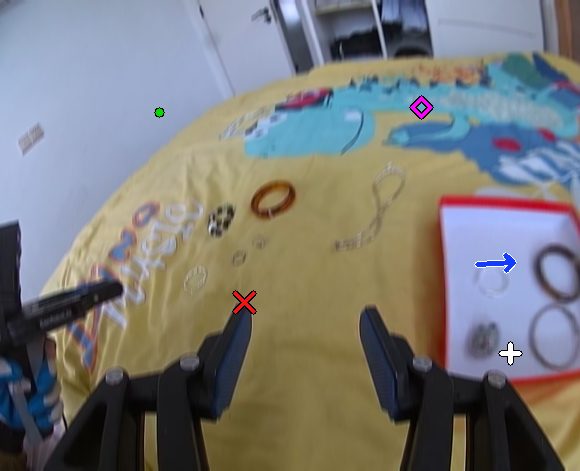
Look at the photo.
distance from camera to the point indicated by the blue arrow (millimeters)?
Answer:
214 millimeters.
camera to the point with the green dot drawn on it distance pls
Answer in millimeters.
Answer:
1650 millimeters.
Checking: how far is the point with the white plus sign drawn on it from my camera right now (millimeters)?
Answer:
159 millimeters.
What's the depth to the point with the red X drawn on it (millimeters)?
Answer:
303 millimeters.
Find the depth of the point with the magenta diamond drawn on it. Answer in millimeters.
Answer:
511 millimeters.
